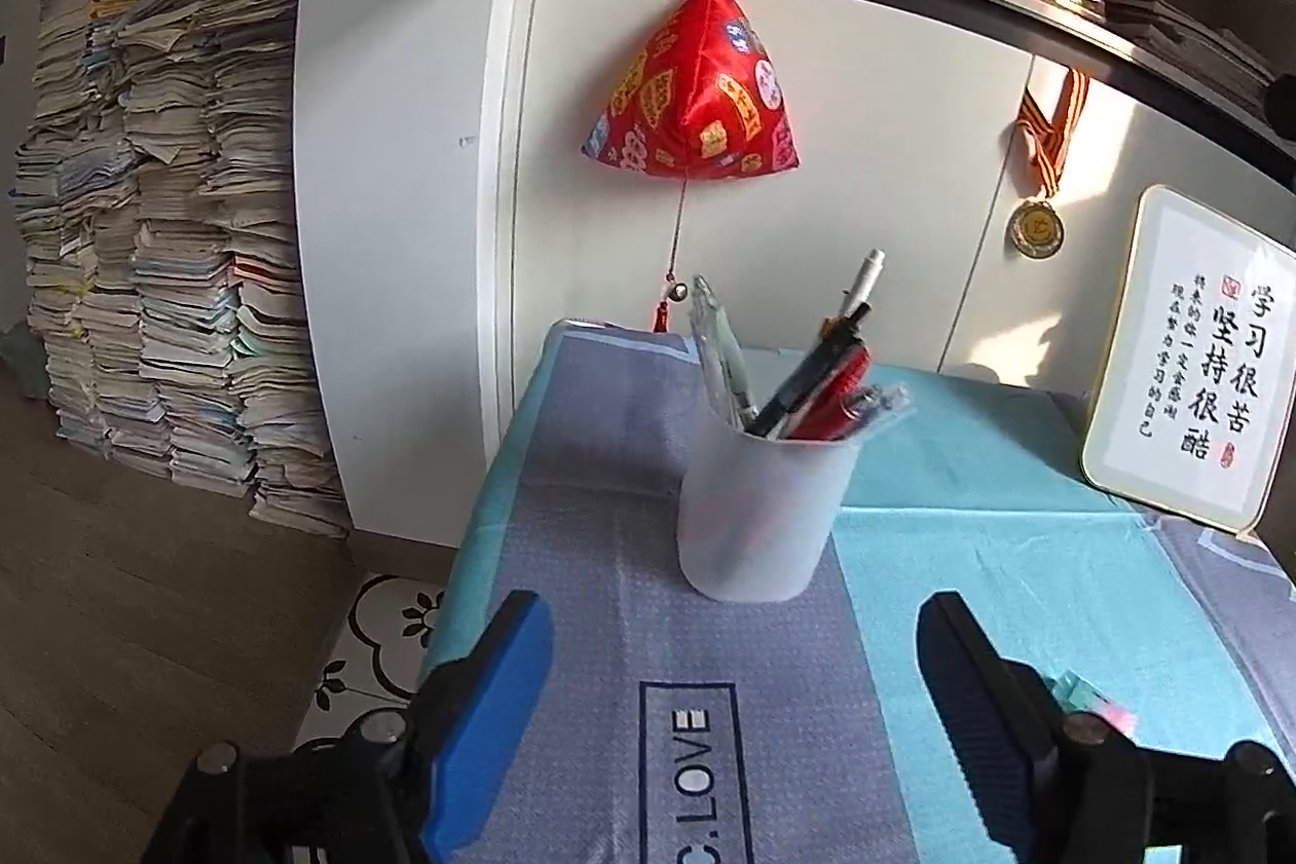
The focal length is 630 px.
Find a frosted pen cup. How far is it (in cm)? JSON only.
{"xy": [760, 506], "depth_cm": 24.9}
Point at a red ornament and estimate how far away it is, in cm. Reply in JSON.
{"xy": [697, 108], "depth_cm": 42.2}
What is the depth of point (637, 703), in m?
0.228
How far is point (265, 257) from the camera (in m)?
0.642
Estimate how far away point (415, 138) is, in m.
0.507
